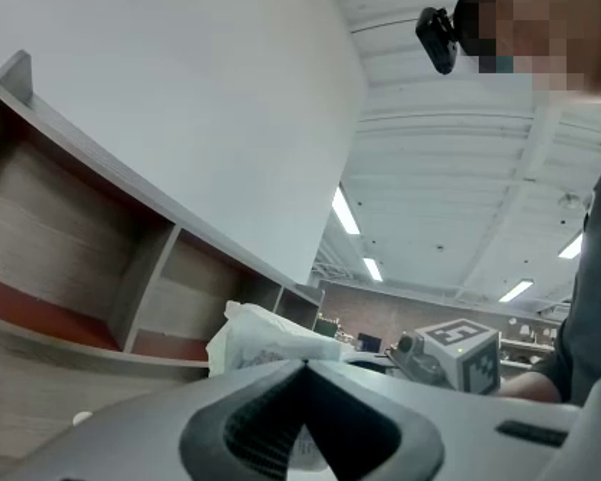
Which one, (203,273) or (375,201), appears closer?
(203,273)

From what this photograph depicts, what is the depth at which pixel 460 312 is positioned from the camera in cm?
444.9

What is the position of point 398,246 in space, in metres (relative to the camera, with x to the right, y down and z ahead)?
(1.783, 0.086, 3.724)

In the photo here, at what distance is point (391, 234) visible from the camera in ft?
11.425

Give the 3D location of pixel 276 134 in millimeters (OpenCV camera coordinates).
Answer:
(-77, -347, 674)

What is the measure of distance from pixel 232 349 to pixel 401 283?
5636mm

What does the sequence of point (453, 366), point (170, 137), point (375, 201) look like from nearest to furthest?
point (453, 366), point (170, 137), point (375, 201)

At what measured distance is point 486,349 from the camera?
0.138 metres

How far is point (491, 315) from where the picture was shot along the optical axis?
4.145 metres

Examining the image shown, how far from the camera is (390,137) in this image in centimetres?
189.9

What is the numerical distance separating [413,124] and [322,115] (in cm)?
125.4

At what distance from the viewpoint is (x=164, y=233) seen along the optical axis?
11.98 inches

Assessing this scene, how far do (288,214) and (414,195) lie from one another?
229.3 centimetres

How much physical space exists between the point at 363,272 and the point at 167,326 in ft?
16.537

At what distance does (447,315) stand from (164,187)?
6.004 meters

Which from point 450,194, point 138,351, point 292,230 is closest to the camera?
point 138,351

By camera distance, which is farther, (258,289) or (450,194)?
(450,194)

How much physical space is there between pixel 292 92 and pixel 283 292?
2.346 ft

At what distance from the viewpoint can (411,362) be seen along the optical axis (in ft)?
0.587

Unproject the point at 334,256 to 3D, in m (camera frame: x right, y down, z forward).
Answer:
(0.797, 0.368, 5.050)

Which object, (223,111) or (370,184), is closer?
(223,111)

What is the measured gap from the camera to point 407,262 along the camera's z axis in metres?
4.141

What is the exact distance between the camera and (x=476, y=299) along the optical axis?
4.241m
